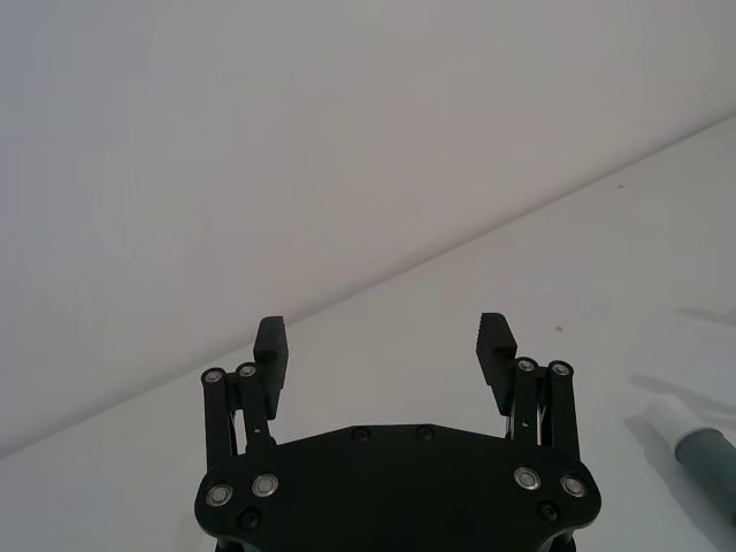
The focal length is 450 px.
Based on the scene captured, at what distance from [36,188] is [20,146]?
0.025 m

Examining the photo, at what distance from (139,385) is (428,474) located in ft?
1.117

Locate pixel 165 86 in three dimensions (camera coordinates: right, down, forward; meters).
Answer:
(-0.126, -0.120, 0.281)

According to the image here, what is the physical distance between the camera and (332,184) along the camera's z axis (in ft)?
1.196

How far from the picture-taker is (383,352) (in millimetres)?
340

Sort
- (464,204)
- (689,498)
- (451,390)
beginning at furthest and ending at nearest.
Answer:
1. (464,204)
2. (451,390)
3. (689,498)

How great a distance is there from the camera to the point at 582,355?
0.299 m

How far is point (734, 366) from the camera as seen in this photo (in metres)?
0.276

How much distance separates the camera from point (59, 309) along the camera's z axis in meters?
0.312

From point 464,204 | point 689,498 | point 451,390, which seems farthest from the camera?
point 464,204

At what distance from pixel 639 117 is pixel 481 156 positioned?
0.255 metres

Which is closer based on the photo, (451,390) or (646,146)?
(451,390)

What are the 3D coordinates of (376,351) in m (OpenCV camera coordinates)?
(0.007, 0.055, 0.342)

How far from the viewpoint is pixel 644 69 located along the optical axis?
512 mm

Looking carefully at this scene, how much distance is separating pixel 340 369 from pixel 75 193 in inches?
8.26

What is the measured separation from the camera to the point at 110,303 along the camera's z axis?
32.7 cm

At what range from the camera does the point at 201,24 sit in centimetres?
27.5

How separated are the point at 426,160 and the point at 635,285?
0.659 ft

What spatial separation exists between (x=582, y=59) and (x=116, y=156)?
0.449 meters

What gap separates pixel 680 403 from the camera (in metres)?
0.255

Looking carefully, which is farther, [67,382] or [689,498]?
[67,382]

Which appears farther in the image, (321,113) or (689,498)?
(321,113)

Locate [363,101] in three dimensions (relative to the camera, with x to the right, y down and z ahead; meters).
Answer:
(-0.002, -0.135, 0.346)
